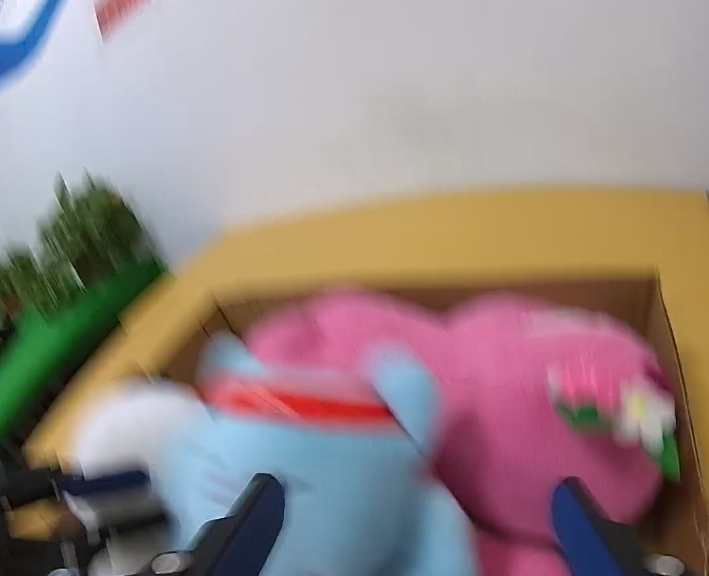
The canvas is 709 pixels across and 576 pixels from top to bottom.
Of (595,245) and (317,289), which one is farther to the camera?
(595,245)

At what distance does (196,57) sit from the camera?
804 millimetres

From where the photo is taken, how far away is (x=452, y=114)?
2.298 ft

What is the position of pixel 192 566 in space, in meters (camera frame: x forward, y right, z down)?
(0.067, -0.036, 0.055)

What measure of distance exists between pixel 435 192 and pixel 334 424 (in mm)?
699

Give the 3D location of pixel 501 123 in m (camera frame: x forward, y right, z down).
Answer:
(0.673, 0.250, -0.307)

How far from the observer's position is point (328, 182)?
880mm

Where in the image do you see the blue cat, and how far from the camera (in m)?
(334, 505), 0.152 m

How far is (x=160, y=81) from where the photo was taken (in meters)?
0.869

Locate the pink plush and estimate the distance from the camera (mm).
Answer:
(521,412), 172 mm

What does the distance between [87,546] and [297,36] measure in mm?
845

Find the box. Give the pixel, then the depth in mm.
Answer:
(650, 317), 267 mm

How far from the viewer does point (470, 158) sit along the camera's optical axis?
73.5cm

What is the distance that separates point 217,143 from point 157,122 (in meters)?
0.214

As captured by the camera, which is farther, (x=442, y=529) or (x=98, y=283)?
(x=98, y=283)

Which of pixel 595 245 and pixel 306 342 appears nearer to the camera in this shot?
pixel 306 342

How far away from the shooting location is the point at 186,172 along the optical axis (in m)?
1.006

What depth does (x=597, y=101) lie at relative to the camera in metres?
0.575

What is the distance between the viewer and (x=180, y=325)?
2.211 feet

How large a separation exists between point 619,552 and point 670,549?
0.521 feet
